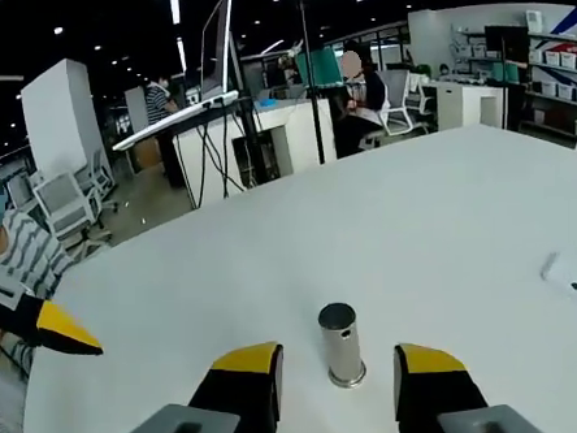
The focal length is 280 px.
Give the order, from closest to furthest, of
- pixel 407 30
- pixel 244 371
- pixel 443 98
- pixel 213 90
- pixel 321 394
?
1. pixel 244 371
2. pixel 321 394
3. pixel 213 90
4. pixel 443 98
5. pixel 407 30

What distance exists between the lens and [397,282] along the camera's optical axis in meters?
0.228

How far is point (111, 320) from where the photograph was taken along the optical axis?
25.2cm

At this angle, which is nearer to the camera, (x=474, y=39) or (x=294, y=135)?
(x=294, y=135)

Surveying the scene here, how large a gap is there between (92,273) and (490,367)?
0.503m

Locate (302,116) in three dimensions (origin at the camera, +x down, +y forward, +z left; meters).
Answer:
(-0.724, 1.903, -0.086)

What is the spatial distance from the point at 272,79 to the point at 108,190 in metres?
3.180

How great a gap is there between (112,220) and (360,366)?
353.7cm

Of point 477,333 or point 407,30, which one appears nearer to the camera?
point 477,333

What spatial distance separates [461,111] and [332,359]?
10.978 feet

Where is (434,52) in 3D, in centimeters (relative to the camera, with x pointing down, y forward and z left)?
(-343.8, 434.7, -287.0)

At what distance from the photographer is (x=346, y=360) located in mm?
140

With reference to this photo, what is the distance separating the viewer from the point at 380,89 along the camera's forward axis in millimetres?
2021

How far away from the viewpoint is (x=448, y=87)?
2.620m

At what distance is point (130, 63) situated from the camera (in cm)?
369.9

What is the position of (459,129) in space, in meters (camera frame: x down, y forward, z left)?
(-0.266, 0.672, -0.496)

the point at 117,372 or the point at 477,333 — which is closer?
the point at 477,333

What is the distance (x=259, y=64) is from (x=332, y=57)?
11.130 feet

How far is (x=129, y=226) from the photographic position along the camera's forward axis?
2.572m

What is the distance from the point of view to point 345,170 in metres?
0.500

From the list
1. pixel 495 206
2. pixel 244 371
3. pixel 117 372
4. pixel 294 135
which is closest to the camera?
pixel 244 371

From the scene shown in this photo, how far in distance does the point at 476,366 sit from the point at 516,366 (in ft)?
0.107

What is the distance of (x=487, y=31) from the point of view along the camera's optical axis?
7.624 feet
